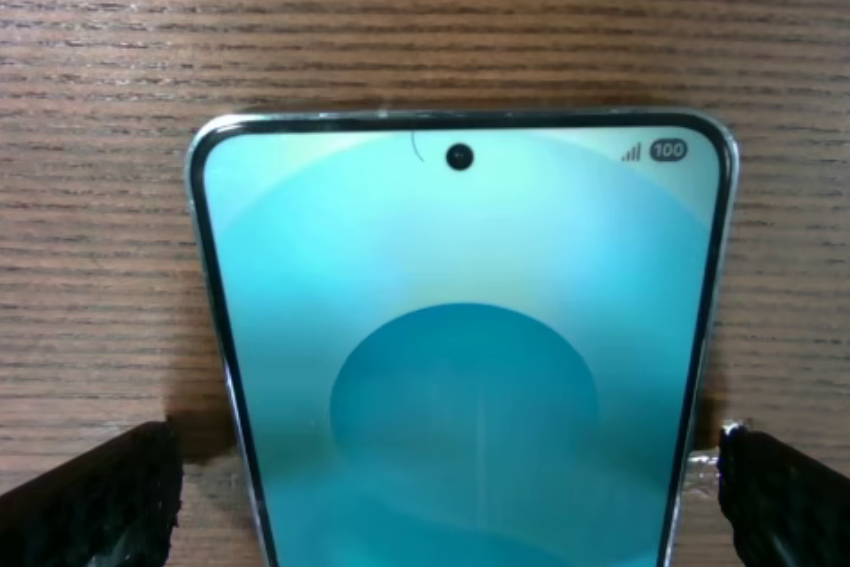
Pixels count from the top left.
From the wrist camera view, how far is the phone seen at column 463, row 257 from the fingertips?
3.7 cm.
